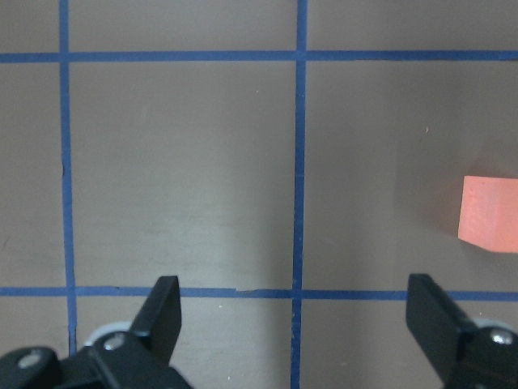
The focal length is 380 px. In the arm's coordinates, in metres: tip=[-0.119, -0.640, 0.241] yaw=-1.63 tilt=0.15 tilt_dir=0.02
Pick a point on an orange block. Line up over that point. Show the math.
Orange block: at (488, 224)
Going straight down, the gripper lands at: (284, 217)
Gap right in the image ≈ 0.180 m
Gap up in the image ≈ -0.001 m
Image right, in the arm's axes = (cos(yaw), sin(yaw)) = (cos(-1.63), sin(-1.63)) = (-0.059, -0.998)
Image up, in the arm's axes = (-sin(yaw), cos(yaw)) = (0.998, -0.059)
Move = gap right * image right + gap up * image up = 0.180 * (-0.059, -0.998) + (-0.001) * (0.998, -0.059) = (-0.012, -0.180) m
Goal = tip + move = (-0.119, -0.640) + (-0.012, -0.180) = (-0.131, -0.820) m
Length of the move = sqrt((-0.012)^2 + (-0.180)^2) = 0.180 m
Lined up to begin with (within 0.02 m)? 0.180 >= 0.02, so no
